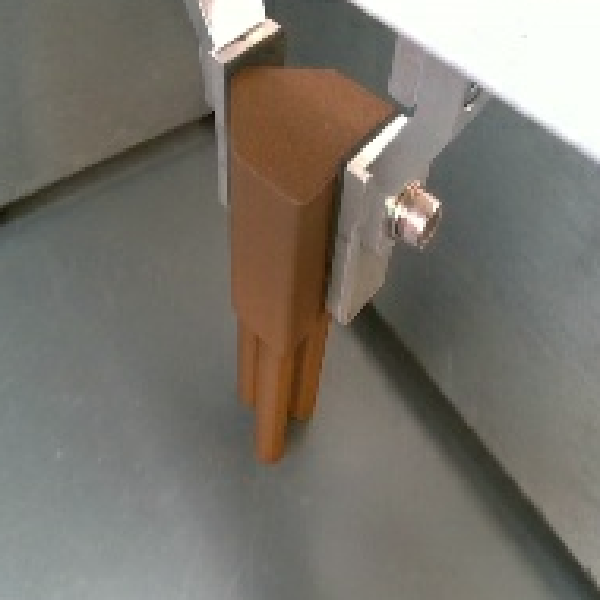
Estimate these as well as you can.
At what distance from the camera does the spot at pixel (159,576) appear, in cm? It's roughly 15.8 cm from the lens.
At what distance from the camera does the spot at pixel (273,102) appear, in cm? It's roughly 12.8 cm from the lens.
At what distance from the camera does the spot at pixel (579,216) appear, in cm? It's roughly 18.5 cm from the lens.
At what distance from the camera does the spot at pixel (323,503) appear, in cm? It's roughly 17.9 cm from the lens.
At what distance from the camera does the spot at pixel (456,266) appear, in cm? It's roughly 20.2 cm from the lens.
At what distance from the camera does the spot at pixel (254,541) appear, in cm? It's roughly 16.9 cm from the lens.
